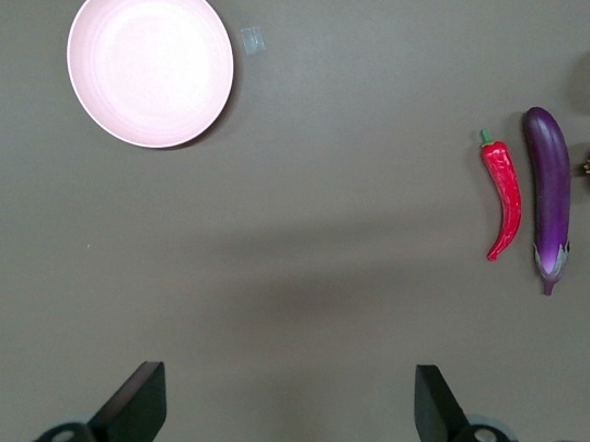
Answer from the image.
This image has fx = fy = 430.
Depth-wise, the spot at pixel 308,337 exceeds the spot at pixel 73,438 by 496 mm.
The spot at pixel 56,20 sits 528 mm from the camera.
From the viewpoint of this photo, the spot at pixel 72,174 is 569 mm away.
The z-distance from the camera to the spot at pixel 136,263 is 591 mm.
Relative to the camera, the spot at pixel 251,327 sits at a depth of 603 mm.
